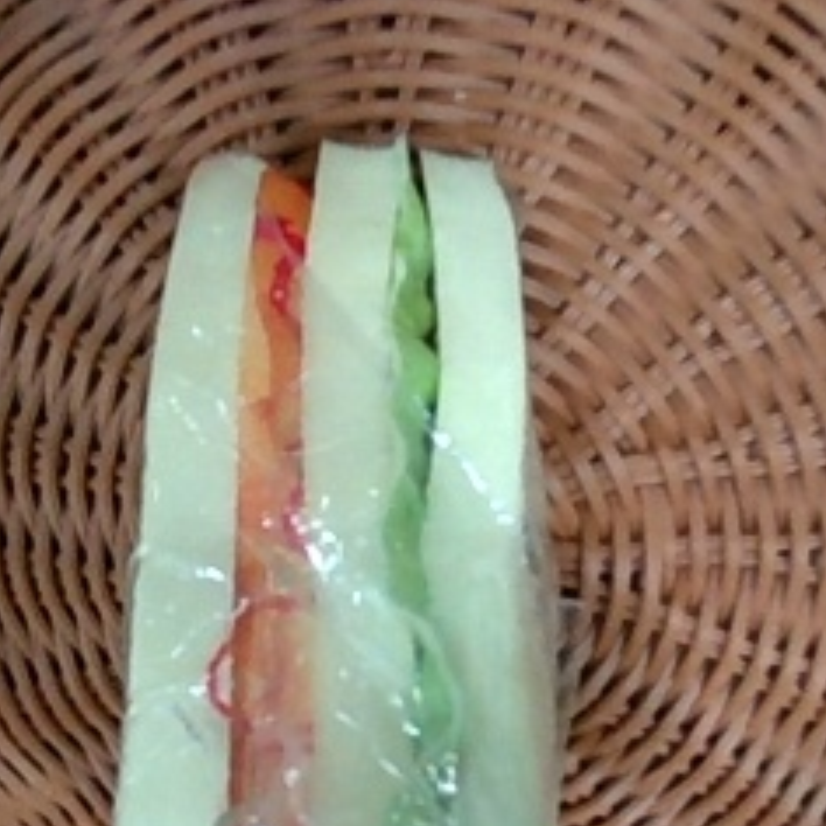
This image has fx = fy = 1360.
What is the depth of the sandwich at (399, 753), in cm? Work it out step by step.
Real span ≈ 5.2 cm
Endpoints: (122, 732), (559, 766)
Span in the image = √((559 - 122)² + (766 - 732)²) = 438 px
Depth = focal length × real span / span in the image = 1360 × 5.2 / 438 = 16.1 cm
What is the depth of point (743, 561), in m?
0.222
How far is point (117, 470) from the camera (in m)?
0.234
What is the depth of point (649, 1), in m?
0.201
